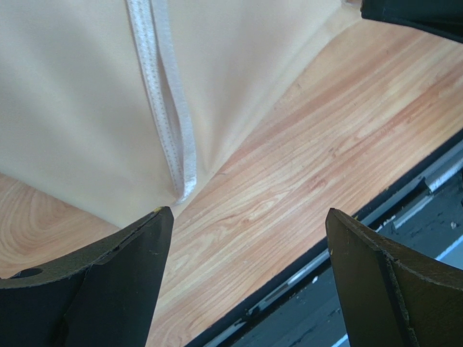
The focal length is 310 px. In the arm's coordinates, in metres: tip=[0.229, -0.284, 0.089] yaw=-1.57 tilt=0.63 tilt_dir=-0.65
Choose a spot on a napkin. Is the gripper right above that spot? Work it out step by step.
Napkin: pixel (31, 93)
Where the gripper would land: (203, 163)
Error right in the picture ≈ -0.091 m
Error up in the picture ≈ 0.052 m
Picture right, in the arm's axes = (cos(yaw), sin(yaw)) = (cos(-1.57), sin(-1.57)) = (0.001, -1.000)
Picture up, in the arm's axes = (-sin(yaw), cos(yaw)) = (1.000, 0.001)
Move = error right × picture right + error up × picture up = -0.091 × (0.001, -1.000) + 0.052 × (1.000, 0.001) = (0.052, 0.091) m
Target = tip + move = (0.229, -0.284) + (0.052, 0.091) = (0.281, -0.193) m
Distance to move = √(0.052² + 0.091²) = 0.105 m
Lined up (within 0.02 m)? 0.105 ≥ 0.02, so no
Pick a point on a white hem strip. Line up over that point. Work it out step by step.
White hem strip: pixel (170, 116)
Where the gripper would land: (203, 163)
Error right in the picture ≈ -0.020 m
Error up in the picture ≈ 0.034 m
Picture right, in the arm's axes = (cos(yaw), sin(yaw)) = (cos(-1.57), sin(-1.57)) = (0.001, -1.000)
Picture up, in the arm's axes = (-sin(yaw), cos(yaw)) = (1.000, 0.001)
Move = error right × picture right + error up × picture up = -0.020 × (0.001, -1.000) + 0.034 × (1.000, 0.001) = (0.034, 0.020) m
Target = tip + move = (0.229, -0.284) + (0.034, 0.020) = (0.263, -0.264) m
Distance to move = √(0.034² + 0.020²) = 0.039 m
Lined up before moving (within 0.02 m)? 0.039 ≥ 0.02, so no
